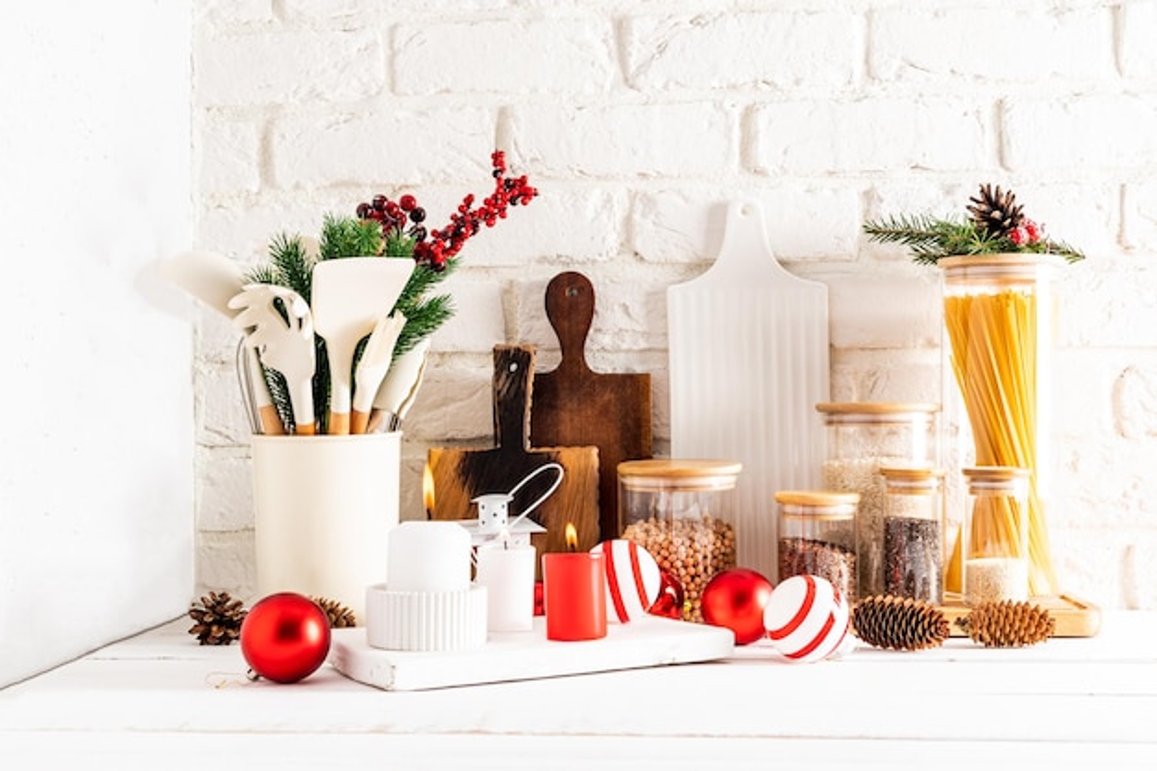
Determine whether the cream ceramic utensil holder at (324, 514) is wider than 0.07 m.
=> yes
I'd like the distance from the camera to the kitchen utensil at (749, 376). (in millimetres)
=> approx. 1764 mm
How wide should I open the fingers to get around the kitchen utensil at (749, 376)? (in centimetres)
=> approx. 14.0 cm
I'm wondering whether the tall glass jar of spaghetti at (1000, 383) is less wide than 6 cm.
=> no
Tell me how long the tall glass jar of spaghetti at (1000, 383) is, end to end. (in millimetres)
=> approx. 283 mm
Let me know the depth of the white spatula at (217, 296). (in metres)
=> approx. 1.591 m
